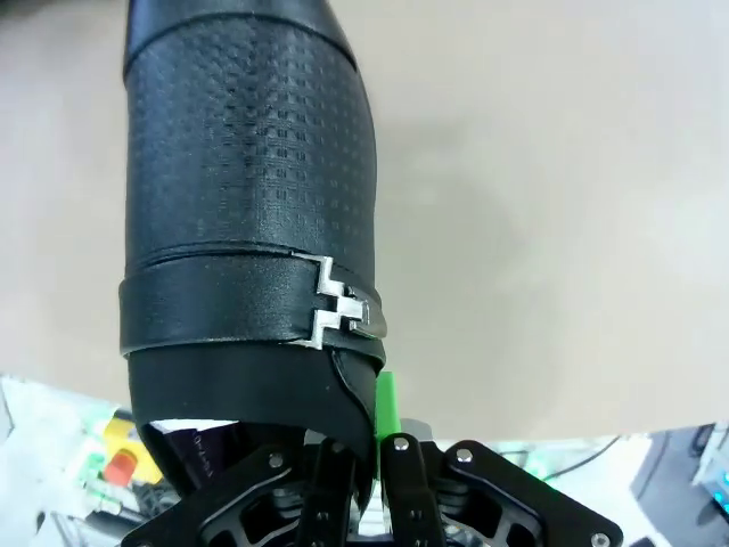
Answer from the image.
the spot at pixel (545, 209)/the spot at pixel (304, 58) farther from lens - the spot at pixel (545, 209)
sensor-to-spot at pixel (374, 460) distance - 11 cm
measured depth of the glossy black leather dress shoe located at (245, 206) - 10 cm
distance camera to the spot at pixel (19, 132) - 26 cm
